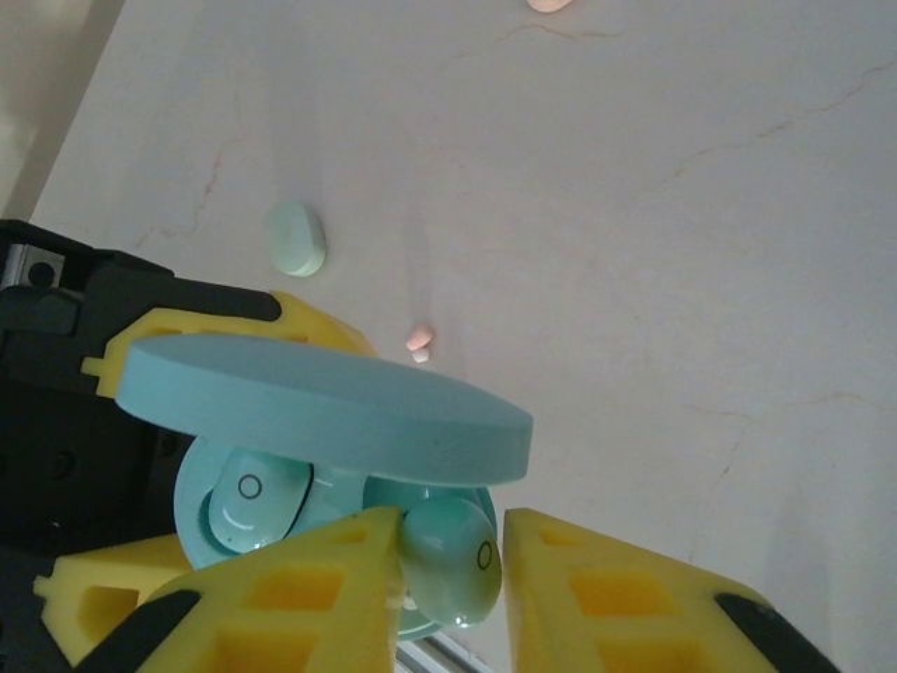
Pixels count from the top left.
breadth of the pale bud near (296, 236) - 4cm
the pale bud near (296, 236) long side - 6cm
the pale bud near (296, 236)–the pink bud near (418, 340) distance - 13cm
